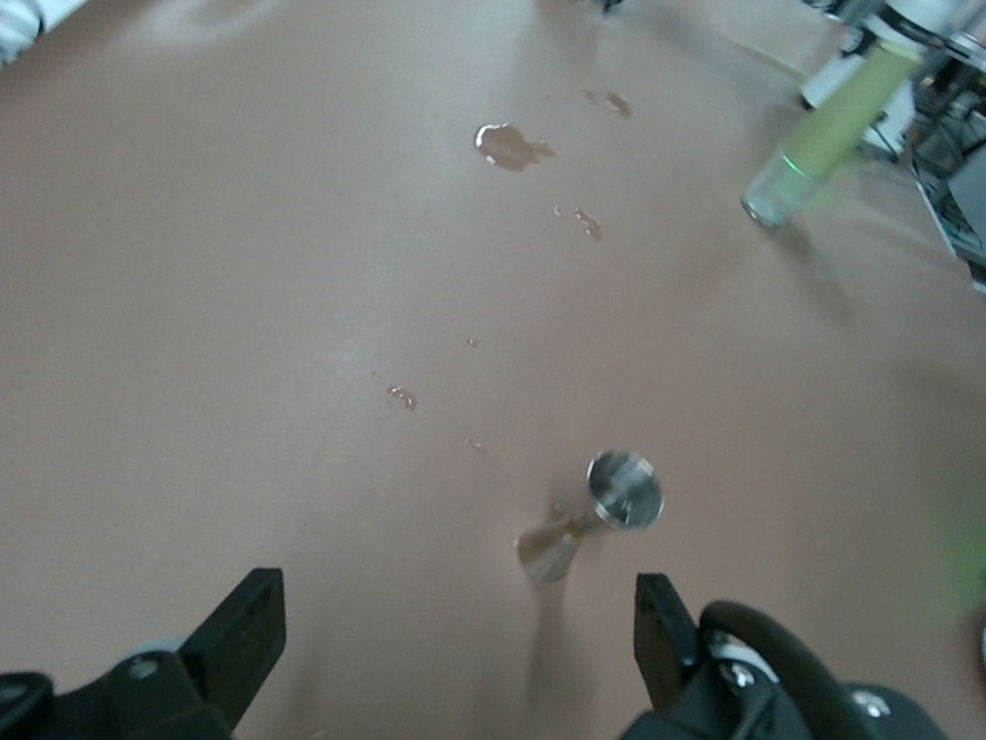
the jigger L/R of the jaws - Right
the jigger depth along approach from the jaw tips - 18.4 cm
